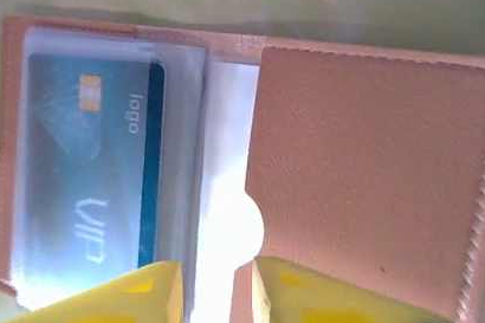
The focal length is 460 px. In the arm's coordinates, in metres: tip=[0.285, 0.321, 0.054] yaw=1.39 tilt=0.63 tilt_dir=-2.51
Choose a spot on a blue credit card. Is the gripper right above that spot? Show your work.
Blue credit card: pixel (92, 146)
Going straight down, the gripper lands at: (284, 226)
Offset right in the picture: about -0.058 m
Offset up in the picture: about 0.022 m
Picture right, in the arm's axes = (cos(yaw), sin(yaw)) = (cos(1.39), sin(1.39)) = (0.180, 0.984)
Picture up, in the arm's axes = (-sin(yaw), cos(yaw)) = (-0.984, 0.180)
Move = offset right * picture right + offset up * picture up = -0.058 * (0.180, 0.984) + 0.022 * (-0.984, 0.180) = (-0.032, -0.053) m
New position = tip + move = (0.285, 0.321) + (-0.032, -0.053) = (0.253, 0.268) m
Length of the move = sqrt((-0.032)^2 + (-0.053)^2) = 0.062 m
Lined up (within 0.02 m)? 0.062 >= 0.02, so no
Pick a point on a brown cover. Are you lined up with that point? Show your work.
Brown cover: pixel (379, 152)
Going straight down, the gripper lands at: (284, 226)
Offset right in the picture: about 0.025 m
Offset up in the picture: about 0.022 m
Picture right, in the arm's axes = (cos(yaw), sin(yaw)) = (cos(1.39), sin(1.39)) = (0.180, 0.984)
Picture up, in the arm's axes = (-sin(yaw), cos(yaw)) = (-0.984, 0.180)
Move = offset right * picture right + offset up * picture up = 0.025 * (0.180, 0.984) + 0.022 * (-0.984, 0.180) = (-0.017, 0.029) m
New position = tip + move = (0.285, 0.321) + (-0.017, 0.029) = (0.268, 0.350) m
Length of the move = sqrt((-0.017)^2 + 0.029^2) = 0.034 m
Lined up (within 0.02 m)? 0.034 >= 0.02, so no
